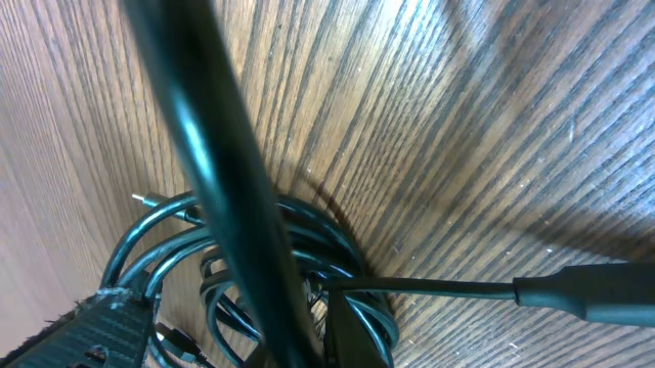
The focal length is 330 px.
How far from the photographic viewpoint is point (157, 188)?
0.575 feet

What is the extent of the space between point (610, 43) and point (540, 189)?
35 millimetres

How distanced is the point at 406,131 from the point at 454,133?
0.043 feet

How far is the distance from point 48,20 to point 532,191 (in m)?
0.21

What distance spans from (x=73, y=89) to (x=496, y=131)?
19.7 cm

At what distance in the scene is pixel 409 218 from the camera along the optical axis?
10.8 cm

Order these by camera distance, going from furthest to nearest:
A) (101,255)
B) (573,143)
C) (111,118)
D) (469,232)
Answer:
(101,255), (111,118), (469,232), (573,143)

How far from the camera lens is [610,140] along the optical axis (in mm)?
73

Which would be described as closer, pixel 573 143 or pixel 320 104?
pixel 573 143

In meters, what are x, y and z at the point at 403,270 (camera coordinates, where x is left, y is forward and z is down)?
(-0.028, 0.120, 0.032)

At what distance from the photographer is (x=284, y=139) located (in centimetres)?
11.8

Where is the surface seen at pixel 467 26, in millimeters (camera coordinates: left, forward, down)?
(-33, 76, -36)

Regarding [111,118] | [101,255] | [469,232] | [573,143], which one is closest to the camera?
[573,143]

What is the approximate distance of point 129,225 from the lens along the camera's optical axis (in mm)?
214

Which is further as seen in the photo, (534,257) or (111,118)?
(111,118)

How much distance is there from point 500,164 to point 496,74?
2.3 centimetres

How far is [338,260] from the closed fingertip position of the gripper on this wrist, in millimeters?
29

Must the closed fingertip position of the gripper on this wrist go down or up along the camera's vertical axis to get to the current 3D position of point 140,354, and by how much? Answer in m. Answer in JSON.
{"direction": "down", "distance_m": 0.019}

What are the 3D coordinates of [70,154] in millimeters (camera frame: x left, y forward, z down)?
(161, 208, -17)

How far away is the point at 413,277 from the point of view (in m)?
0.12

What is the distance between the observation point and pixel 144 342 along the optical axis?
0.348 feet

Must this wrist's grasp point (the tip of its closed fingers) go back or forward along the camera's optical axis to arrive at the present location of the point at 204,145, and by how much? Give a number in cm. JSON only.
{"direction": "back", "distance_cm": 4.7}

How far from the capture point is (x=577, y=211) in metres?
0.08

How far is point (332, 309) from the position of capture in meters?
0.08

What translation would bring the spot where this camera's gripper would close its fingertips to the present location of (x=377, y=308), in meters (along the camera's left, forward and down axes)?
(-0.020, 0.028, 0.012)

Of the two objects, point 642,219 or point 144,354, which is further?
point 144,354
